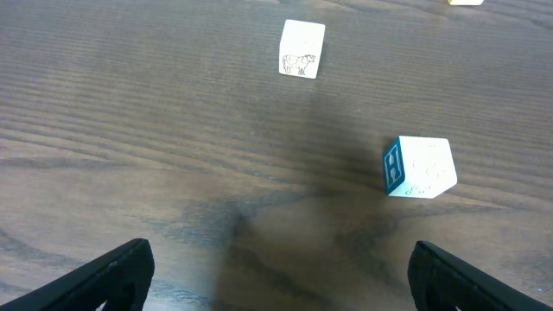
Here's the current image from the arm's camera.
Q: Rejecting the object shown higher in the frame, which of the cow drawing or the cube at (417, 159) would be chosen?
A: The cube.
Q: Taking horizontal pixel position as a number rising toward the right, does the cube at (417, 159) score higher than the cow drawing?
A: Yes.
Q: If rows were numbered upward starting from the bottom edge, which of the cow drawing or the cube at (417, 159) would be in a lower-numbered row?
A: The cube.
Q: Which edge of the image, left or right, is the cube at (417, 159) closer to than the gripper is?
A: Right.
